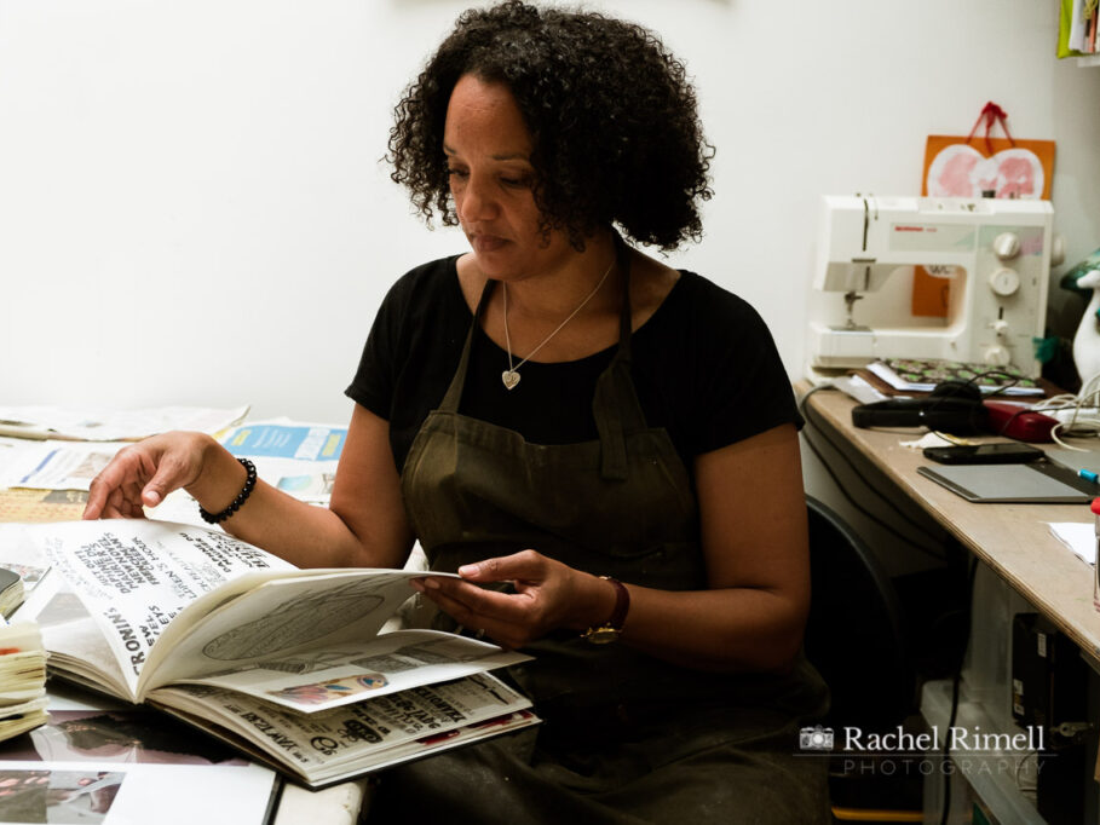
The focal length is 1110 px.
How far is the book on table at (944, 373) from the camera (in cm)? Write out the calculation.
Edge pixels: (872, 374), (1036, 380)
Actual size parallel to the image plane ≈ 30.5 cm
Apparent size = sqrt((1036 - 872)^2 + (380 - 374)^2) = 164 px
Depth = focal length * actual size / apparent size = 1110 * 30.5 / 164 = 206.4 cm
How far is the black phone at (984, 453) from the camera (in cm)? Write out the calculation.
Edge pixels: (923, 455), (1045, 452)
Actual size parallel to the image plane ≈ 18.3 cm
Apparent size = sqrt((1045 - 923)^2 + (455 - 452)^2) = 122 px
Depth = focal length * actual size / apparent size = 1110 * 18.3 / 122 = 166.5 cm
